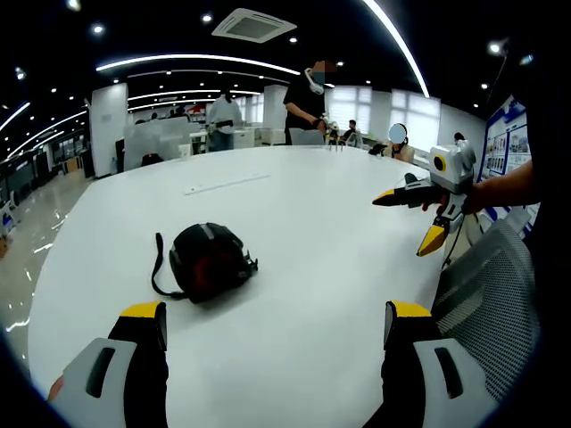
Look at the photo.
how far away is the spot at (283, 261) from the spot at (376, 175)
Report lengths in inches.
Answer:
32.1 in
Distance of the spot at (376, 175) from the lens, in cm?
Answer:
87.1 cm
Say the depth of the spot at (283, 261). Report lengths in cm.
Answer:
28.9 cm
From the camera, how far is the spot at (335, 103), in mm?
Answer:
5523 mm
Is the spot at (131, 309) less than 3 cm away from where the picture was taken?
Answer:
No
